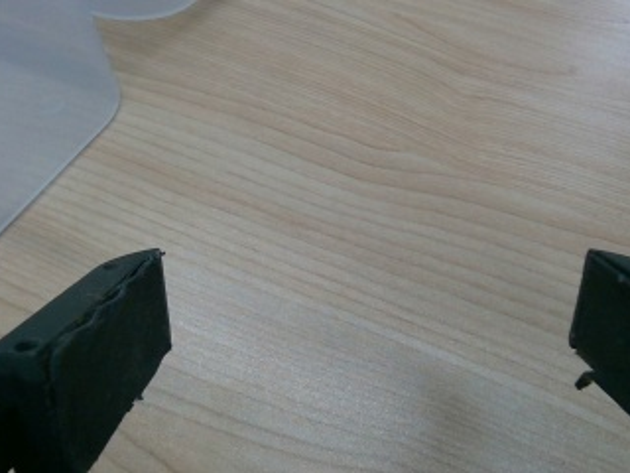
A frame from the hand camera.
[INFO] the point at column 392, row 233 distance from lens: 15.6 cm.
[INFO] d(the point at column 392, row 233, the point at column 581, row 99): 12.8 cm.
[INFO] the point at column 581, row 99 depth (from camera): 20.1 cm.
[INFO] more remote of the point at column 264, row 255 and the point at column 589, row 184: The point at column 589, row 184.
[INFO] line length the point at column 264, row 255 to the point at column 465, row 75: 13.7 cm.
[INFO] measured depth of the point at column 258, row 385: 12.6 cm.
[INFO] the point at column 465, row 75 distance from viewpoint: 20.6 cm.
[INFO] depth of the point at column 317, row 188: 16.5 cm.
